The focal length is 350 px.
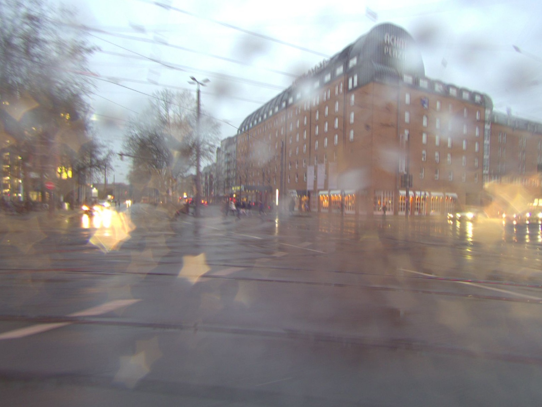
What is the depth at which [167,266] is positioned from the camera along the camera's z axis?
8115 millimetres

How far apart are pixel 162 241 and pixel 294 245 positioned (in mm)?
4963

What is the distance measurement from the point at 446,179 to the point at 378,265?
59655mm

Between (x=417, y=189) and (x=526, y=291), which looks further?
(x=417, y=189)

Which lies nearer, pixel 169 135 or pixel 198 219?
pixel 198 219

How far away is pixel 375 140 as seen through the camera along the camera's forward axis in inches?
2074

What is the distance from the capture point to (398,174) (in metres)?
55.0

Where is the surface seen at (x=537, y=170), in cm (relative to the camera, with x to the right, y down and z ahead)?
(3027, -355, 3979)

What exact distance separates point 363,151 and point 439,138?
1690cm

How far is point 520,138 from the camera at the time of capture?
74.3 m

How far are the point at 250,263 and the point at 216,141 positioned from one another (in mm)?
60804

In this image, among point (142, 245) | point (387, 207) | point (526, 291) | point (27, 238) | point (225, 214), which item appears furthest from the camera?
point (387, 207)

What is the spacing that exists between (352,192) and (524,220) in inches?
946

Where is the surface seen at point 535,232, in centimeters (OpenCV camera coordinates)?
(2643, 274, 3489)

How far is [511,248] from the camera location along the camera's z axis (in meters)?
35.6

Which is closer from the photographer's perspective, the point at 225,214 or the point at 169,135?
the point at 225,214

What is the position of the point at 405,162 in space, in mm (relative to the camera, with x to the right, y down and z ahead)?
(19303, -5659, 50159)

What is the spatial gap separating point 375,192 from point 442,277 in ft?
157

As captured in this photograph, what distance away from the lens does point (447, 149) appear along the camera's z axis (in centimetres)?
6146

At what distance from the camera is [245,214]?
140 ft

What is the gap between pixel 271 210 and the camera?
49.2 meters

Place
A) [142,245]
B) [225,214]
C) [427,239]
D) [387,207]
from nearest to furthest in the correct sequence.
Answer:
[142,245] < [427,239] < [225,214] < [387,207]

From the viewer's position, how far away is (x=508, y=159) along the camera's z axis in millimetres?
71592
